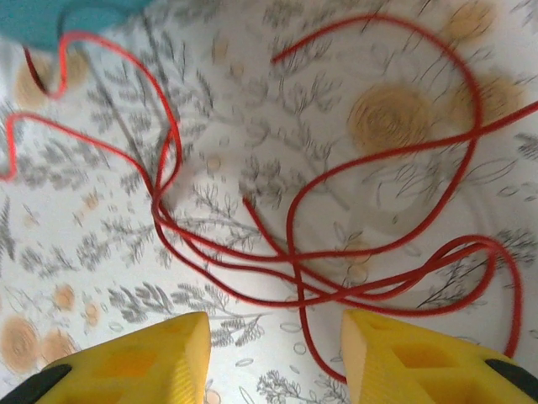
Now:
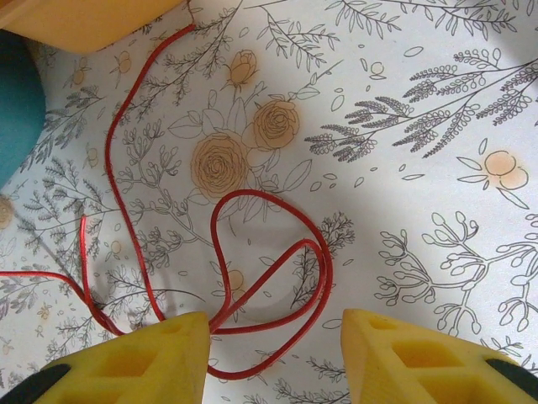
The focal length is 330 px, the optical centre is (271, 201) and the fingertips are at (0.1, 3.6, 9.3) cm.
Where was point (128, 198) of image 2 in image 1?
[250, 114]
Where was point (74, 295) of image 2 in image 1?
[138, 195]
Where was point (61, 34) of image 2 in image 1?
out of view
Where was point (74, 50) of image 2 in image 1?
out of view
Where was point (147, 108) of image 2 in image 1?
[317, 20]
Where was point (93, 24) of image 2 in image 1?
out of view
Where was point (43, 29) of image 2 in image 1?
out of view
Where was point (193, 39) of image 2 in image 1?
out of view
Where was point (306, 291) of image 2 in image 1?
[445, 297]
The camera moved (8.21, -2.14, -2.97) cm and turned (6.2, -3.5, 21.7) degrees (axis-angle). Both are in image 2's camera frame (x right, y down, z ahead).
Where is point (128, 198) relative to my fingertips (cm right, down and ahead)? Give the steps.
In image 1: (250, 114)
Lens distortion: small
Without the rotation = (250, 114) rotated by (-6.2, 3.5, -21.7) degrees = (247, 161)
Shift in x = 247 - 128 = 119 px
Pixels from centre = 247 - 271 = -24 px
Depth = (focal length * move right - pixels from centre * move ahead) / shift = (330 * 8.21 - (-24) * (-2.97)) / 119 = (2709.3 - 71.28) / 119 = 2638.02 / 119 = 22.2 cm
Right of the camera = (x - centre x) * depth / focal length = (128 - 271) * 22.2 / 330 = -9.6 cm
Down from the camera = (y - centre y) * depth / focal length = (198 - 201) * 22.2 / 330 = -0.2 cm
From the fingertips = (right, down, depth) - fingertips = (-9.6, -0.2, 22.2) - (0.1, 3.6, 9.3) = (-9.7, -3.8, 12.9) cm
Would the fingertips close on that exact spot? no
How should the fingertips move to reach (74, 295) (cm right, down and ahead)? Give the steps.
In image 1: (138, 195)
Lens distortion: small
Without the rotation = (138, 195) rotated by (-6.2, 3.5, -21.7) degrees = (173, 275)
Shift in x = 173 - 74 = 99 px
Pixels from centre = 173 - 271 = -98 px
Depth = (focal length * move right - pixels from centre * move ahead) / shift = (330 * 8.21 - (-98) * (-2.97)) / 99 = (2709.3 - 291.06) / 99 = 2418.24 / 99 = 24.4 cm
Right of the camera ≈ -14.8 cm
Down from the camera ≈ 7.1 cm
From the fingertips = (right, down, depth) - fingertips = (-14.8, 7.1, 24.4) - (0.1, 3.6, 9.3) = (-14.9, 3.5, 15.1) cm
Would the fingertips close on that exact spot? no
